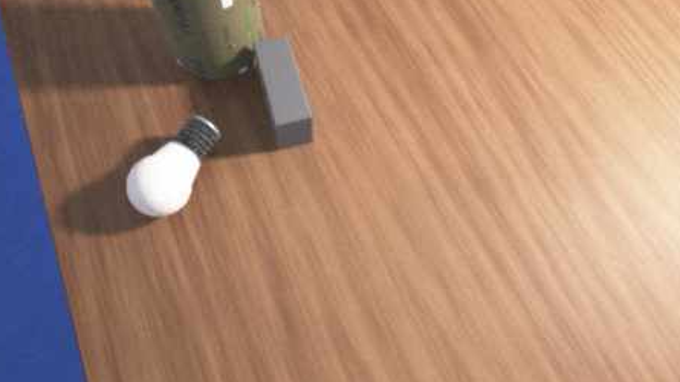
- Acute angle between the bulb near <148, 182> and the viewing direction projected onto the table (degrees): 26
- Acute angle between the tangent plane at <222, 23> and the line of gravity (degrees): 0
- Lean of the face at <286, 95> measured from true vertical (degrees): 90
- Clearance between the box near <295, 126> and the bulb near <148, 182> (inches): 1.5
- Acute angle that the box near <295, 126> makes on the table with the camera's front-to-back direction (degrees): 21
